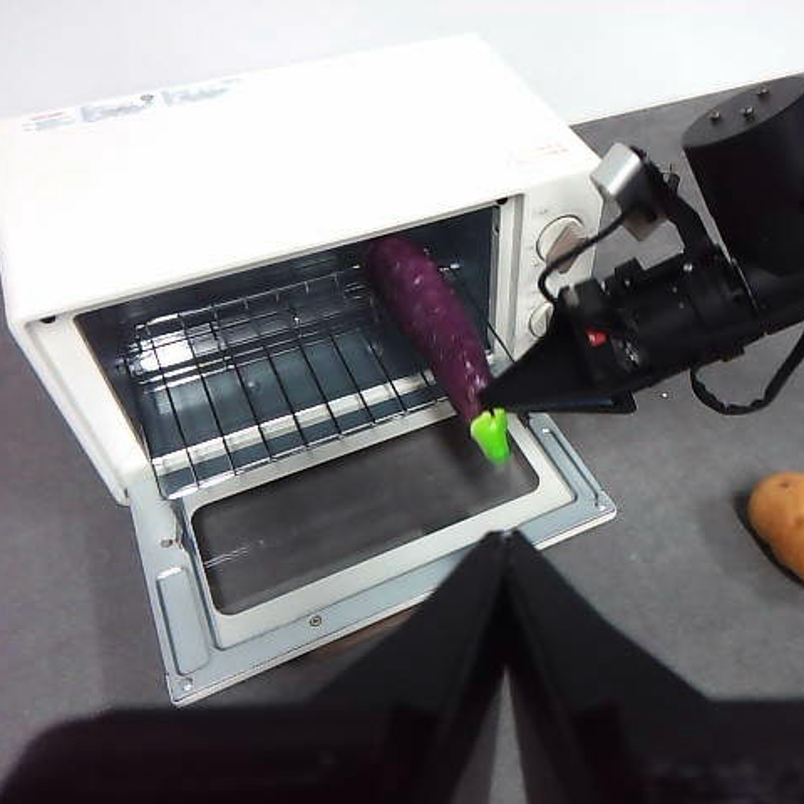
Vertical offset of the open cream-white toaster oven w.r.t. gripper axis, tool frame.
a. down: 41 mm b. up: 41 mm
b.

What's the remaining forward stroke to the open cream-white toaster oven?
a. 605 mm b. 392 mm
b.

How far must the jaws travel forward to reach the level of the dark purple oblong eggplant?
a. 391 mm b. 1210 mm c. 688 mm
a.

Identify whether the open cream-white toaster oven is left or right of the gripper in the image.
a. right b. left
b.

Which way is the dark purple oblong eggplant, left or right of the gripper jaws?
a. right b. left
b.

